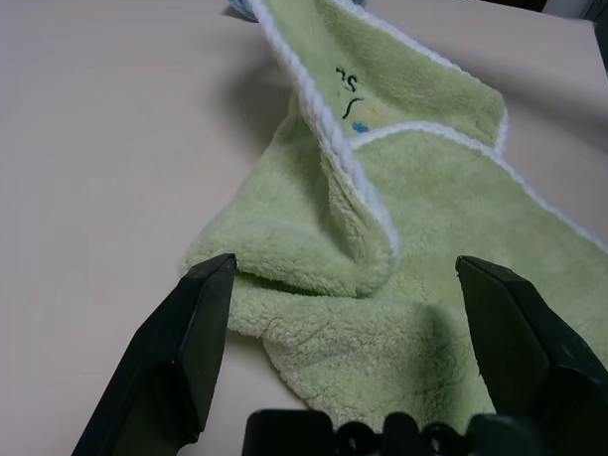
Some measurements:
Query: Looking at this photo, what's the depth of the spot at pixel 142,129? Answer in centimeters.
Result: 25.3
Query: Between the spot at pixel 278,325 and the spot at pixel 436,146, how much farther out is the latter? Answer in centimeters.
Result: 11.9
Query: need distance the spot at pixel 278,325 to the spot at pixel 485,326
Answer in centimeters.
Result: 6.9
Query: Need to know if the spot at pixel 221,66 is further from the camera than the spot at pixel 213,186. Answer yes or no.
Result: Yes
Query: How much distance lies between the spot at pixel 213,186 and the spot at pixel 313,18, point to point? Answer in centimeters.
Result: 13.1
